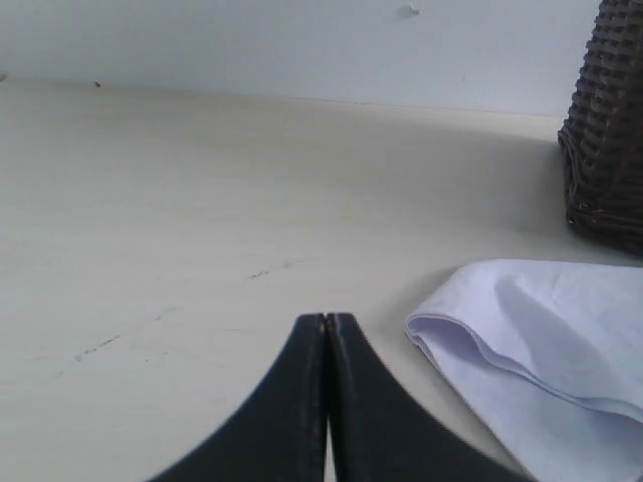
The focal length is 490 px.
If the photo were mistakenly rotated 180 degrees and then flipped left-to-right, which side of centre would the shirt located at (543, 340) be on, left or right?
Right.

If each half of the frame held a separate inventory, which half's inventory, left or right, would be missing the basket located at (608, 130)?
Left.

